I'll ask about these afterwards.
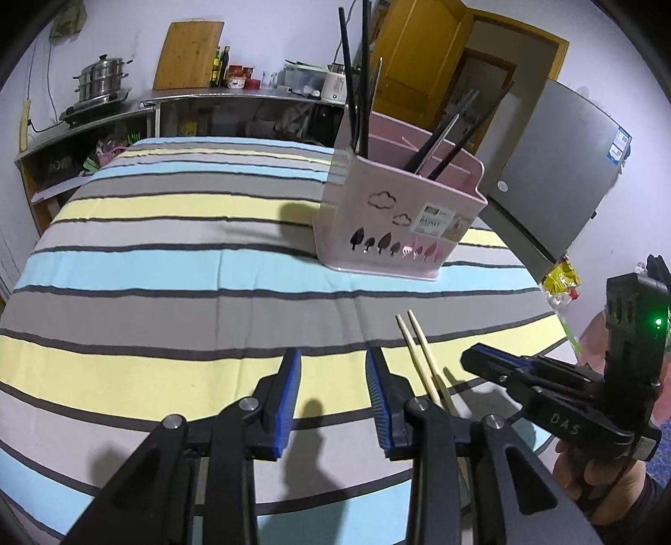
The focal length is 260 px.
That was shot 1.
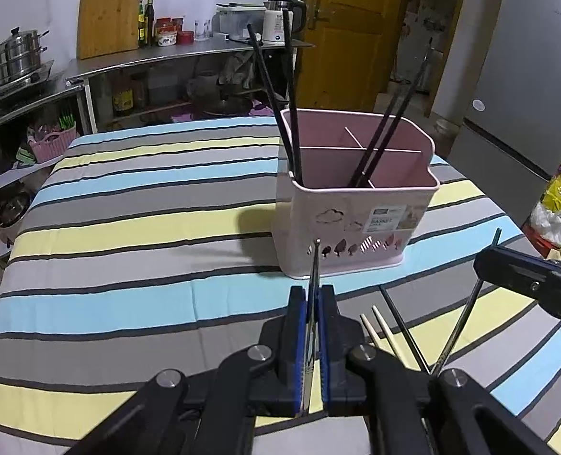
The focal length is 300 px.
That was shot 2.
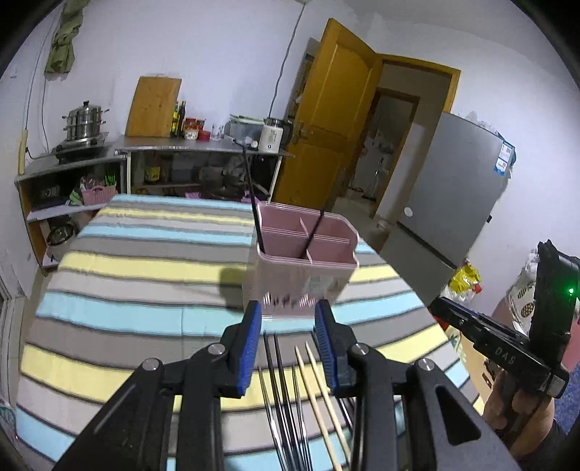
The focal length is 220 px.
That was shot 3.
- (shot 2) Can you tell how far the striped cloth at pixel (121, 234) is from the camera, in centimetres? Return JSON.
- {"value_cm": 31.0}
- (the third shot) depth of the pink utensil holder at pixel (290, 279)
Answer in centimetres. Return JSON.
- {"value_cm": 28.8}
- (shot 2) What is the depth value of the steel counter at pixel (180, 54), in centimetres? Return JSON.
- {"value_cm": 100.0}
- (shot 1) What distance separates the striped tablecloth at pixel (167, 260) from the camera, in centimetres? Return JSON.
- {"value_cm": 19.2}
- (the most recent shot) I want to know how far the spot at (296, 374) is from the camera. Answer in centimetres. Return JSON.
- {"value_cm": 25.5}
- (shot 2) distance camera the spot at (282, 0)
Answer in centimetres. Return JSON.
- {"value_cm": 108.5}
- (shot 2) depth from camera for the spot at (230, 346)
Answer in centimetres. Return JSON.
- {"value_cm": 23.6}
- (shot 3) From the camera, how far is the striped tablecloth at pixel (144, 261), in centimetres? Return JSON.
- {"value_cm": 32.9}
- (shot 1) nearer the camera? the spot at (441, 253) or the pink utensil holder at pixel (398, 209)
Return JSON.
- {"value": "pink utensil holder at pixel (398, 209)"}
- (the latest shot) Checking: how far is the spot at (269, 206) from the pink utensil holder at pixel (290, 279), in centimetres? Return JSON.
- {"value_cm": 11.1}
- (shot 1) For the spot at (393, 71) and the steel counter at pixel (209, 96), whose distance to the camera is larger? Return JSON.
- {"value": "spot at (393, 71)"}
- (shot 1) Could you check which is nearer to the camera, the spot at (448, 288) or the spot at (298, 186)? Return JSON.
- {"value": "spot at (448, 288)"}
